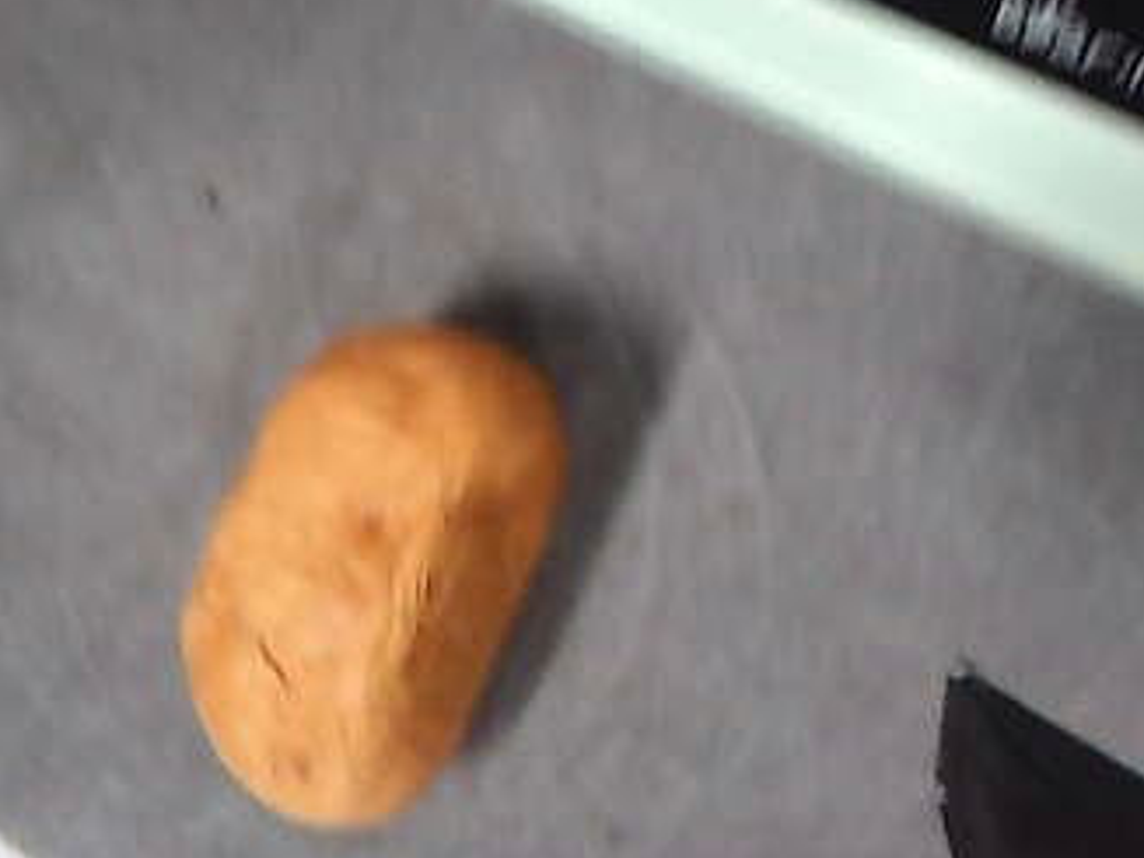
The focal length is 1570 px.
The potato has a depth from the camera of 25.8 cm.
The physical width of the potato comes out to 5.7 cm.
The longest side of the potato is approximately 9.0 cm.
